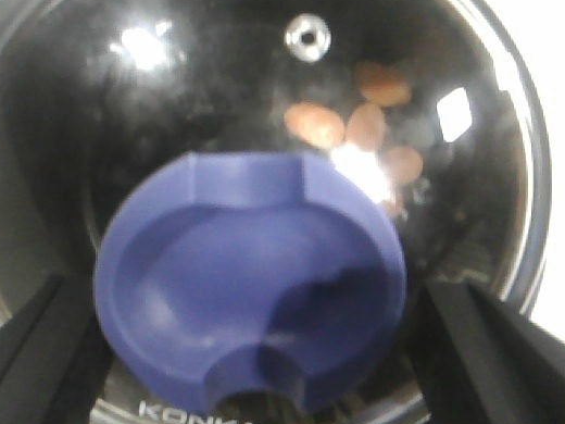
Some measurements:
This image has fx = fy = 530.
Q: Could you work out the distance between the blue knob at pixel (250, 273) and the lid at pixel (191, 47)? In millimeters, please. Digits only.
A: 138
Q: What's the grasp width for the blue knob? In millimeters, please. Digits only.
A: 59
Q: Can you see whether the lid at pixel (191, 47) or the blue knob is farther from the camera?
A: lid
